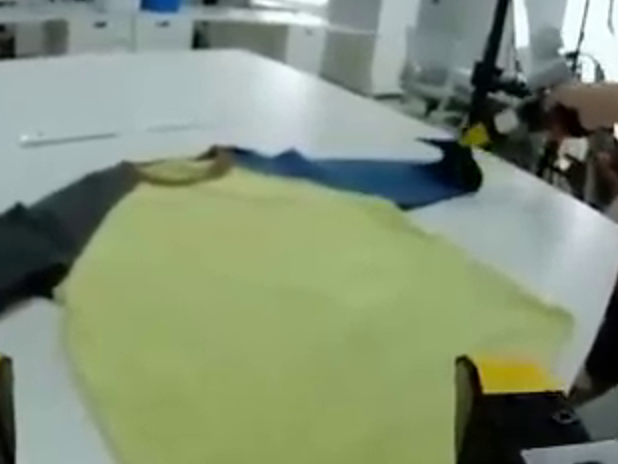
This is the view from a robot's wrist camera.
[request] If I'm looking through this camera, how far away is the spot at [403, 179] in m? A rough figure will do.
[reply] 0.56
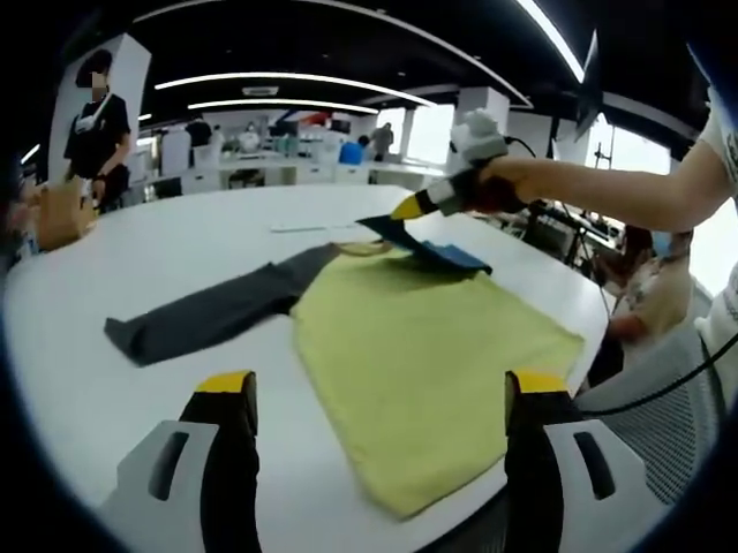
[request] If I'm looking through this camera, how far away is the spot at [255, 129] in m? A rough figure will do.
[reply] 4.75
